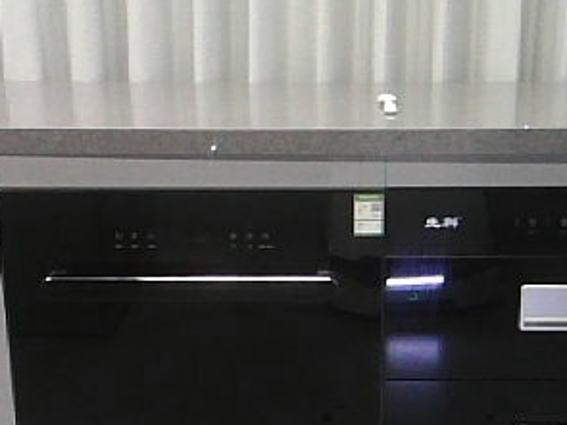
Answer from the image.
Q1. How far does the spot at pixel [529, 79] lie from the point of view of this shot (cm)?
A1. 201.4 centimeters

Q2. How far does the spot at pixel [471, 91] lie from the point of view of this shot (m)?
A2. 1.820 meters

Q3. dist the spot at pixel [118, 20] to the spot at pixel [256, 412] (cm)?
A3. 97.4 centimeters

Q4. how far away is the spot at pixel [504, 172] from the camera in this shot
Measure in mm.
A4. 1412 millimeters

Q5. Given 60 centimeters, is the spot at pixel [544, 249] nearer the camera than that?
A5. no

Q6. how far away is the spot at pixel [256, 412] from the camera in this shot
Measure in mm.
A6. 1518 millimeters

